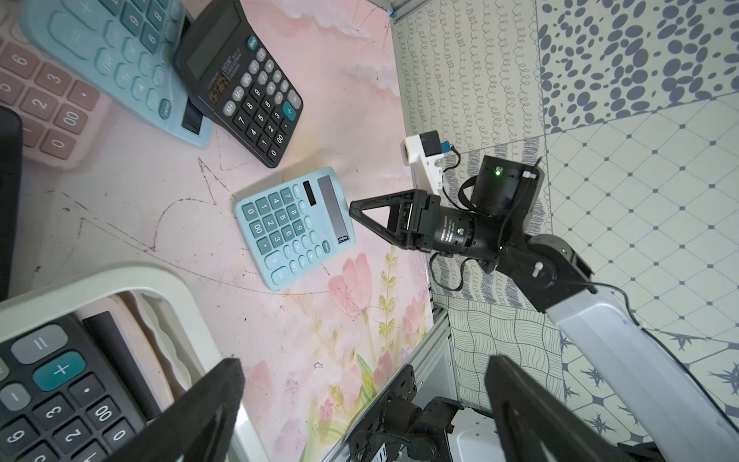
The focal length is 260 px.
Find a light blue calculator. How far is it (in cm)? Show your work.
Pixel: (293, 218)
Endpoints: (281, 184), (314, 266)
Size in the image = √((314 - 281)² + (266 - 184)²) = 88 px
True size ≈ 11.7 cm
Depth = focal length · true size / size in the image = 260 · 11.7 / 88 = 34.6 cm
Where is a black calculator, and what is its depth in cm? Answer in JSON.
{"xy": [242, 90], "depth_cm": 29.3}
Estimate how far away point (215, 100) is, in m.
0.267
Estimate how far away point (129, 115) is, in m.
0.245
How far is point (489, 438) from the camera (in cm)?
36.1
